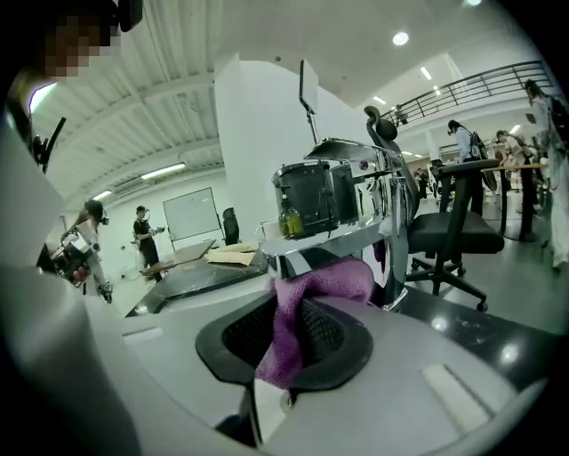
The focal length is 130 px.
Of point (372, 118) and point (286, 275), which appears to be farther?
point (372, 118)

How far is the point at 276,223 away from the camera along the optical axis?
1.351 feet

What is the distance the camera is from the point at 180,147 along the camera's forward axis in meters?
2.279

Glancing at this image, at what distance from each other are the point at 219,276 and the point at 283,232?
0.670 feet

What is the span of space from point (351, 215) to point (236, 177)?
137.6 centimetres

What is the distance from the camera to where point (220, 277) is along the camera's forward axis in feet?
1.014

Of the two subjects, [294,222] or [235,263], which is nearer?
[294,222]

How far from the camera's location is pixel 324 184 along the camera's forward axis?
1.229 m

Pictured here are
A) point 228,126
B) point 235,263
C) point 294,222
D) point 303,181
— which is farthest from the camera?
point 303,181

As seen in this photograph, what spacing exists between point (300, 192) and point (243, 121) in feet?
2.451

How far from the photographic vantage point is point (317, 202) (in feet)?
4.003

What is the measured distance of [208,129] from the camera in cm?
217.7

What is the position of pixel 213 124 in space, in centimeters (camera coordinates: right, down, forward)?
(-140.9, -196.2, 206.7)

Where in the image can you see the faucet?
(396, 214)

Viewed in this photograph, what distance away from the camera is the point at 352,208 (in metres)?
1.569

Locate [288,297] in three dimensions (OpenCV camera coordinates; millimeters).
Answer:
(1, 56, 97)

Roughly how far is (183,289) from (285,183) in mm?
1088

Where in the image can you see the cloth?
[329,280]

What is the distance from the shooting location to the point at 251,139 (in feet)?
2.831
